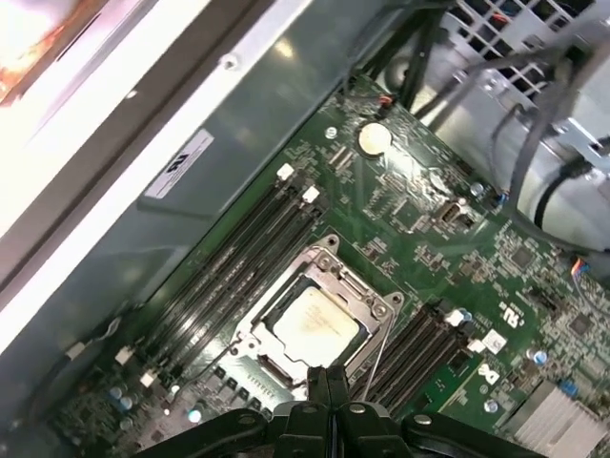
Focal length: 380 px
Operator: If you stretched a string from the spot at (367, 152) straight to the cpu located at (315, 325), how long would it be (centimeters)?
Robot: 11.3
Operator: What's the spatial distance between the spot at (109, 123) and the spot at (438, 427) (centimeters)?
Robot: 11.7
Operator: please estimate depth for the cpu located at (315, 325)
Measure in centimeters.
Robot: 23.4
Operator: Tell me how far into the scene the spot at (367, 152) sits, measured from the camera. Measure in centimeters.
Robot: 23.8
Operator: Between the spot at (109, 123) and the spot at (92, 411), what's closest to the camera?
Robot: spot at (109, 123)
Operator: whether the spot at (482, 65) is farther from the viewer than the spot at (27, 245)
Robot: yes
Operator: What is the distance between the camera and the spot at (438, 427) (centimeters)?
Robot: 10.3
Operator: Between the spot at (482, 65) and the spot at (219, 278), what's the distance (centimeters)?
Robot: 21.9
